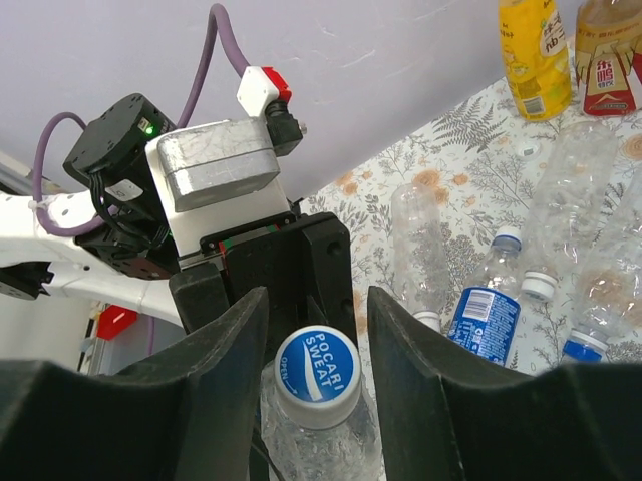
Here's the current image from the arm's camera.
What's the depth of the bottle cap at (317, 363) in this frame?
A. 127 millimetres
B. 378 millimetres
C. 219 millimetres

A

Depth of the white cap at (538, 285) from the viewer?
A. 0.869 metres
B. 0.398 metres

B

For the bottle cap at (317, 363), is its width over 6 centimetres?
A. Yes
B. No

B

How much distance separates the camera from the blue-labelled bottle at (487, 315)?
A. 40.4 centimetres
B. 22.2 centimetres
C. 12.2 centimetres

A

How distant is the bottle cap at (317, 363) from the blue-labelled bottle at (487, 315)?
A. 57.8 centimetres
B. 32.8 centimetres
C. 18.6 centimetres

B

